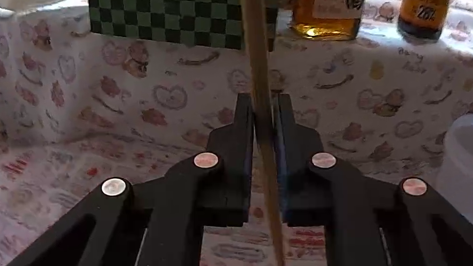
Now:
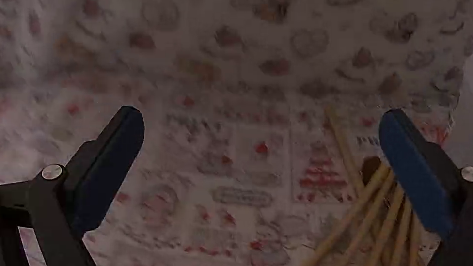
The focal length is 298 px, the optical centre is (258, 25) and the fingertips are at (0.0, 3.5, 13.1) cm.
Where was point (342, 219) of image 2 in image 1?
out of view
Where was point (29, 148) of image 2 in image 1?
[52, 201]
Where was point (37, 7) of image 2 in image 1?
[59, 79]
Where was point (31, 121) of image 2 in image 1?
[53, 178]
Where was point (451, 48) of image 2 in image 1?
[439, 115]
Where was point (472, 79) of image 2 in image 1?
[450, 147]
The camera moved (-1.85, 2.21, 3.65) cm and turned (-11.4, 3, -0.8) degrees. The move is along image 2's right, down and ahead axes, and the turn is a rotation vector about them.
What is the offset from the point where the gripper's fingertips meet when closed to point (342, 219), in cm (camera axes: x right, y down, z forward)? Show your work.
Same point in image 1: out of view, so can't triangulate
Depth ≈ 17.7 cm
Right of the camera ≈ 6.0 cm
Down from the camera ≈ 14.0 cm
From the fingertips = (right, down, depth) - fingertips = (6.0, 14.0, 17.7) - (0.0, 3.5, 13.1) = (6.0, 10.5, 4.6) cm
Between the fingers? no
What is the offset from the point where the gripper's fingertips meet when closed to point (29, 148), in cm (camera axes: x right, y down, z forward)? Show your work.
Same point in image 1: (52, 201)
Lens distortion: too large to triangulate
Depth ≈ 18.2 cm
Right of the camera ≈ -19.6 cm
Down from the camera ≈ 10.5 cm
From the fingertips = (right, down, depth) - fingertips = (-19.6, 10.5, 18.2) - (0.0, 3.5, 13.1) = (-19.6, 7.0, 5.1) cm
Between the fingers? no
